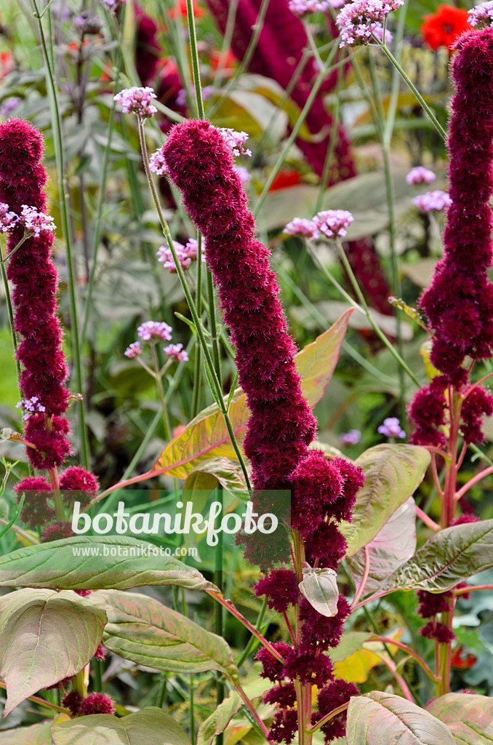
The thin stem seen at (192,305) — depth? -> 72.0 cm.
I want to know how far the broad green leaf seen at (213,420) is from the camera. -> 84.2 cm.
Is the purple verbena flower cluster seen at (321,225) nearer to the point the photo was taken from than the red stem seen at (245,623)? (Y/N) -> N.
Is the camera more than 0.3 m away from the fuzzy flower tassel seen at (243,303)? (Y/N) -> Y.
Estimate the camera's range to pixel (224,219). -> 69.9 cm.
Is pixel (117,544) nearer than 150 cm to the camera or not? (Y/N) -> Y.
